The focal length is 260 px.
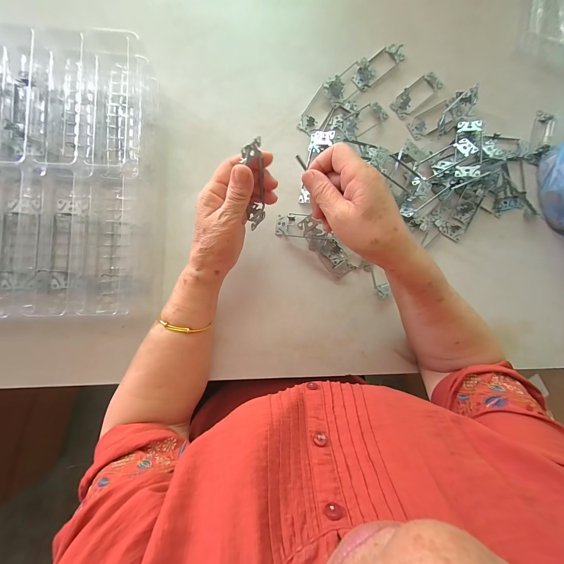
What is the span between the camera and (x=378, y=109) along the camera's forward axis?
426mm

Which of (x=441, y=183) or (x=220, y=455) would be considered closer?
(x=220, y=455)

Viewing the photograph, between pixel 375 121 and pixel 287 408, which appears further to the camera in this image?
pixel 375 121

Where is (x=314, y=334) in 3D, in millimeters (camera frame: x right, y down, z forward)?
(49, 79, 387)

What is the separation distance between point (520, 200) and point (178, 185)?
570 millimetres

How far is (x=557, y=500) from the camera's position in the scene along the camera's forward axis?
0.576 ft

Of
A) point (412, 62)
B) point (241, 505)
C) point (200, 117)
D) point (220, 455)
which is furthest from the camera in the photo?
point (412, 62)

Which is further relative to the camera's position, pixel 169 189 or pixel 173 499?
pixel 169 189

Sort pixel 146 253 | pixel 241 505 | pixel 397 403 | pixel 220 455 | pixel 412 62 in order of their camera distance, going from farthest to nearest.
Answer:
pixel 412 62 > pixel 146 253 > pixel 397 403 > pixel 220 455 > pixel 241 505

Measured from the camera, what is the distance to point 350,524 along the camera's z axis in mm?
183

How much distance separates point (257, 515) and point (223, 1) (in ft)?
2.159

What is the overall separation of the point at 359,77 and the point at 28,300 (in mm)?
570

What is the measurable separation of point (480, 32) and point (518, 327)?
0.536 metres

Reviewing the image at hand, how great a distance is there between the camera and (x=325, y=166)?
0.273 meters

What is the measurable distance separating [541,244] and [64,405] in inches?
52.93

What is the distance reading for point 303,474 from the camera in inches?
8.59

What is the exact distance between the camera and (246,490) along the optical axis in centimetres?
19.5

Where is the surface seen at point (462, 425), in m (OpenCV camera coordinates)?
(0.165, 0.131, 0.235)

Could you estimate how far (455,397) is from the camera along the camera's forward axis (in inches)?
11.91

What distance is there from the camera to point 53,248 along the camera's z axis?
0.301 meters

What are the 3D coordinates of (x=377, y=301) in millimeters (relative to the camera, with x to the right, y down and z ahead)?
(148, 29, 398)

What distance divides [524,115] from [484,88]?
8.7cm

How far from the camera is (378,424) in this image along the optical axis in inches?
9.52
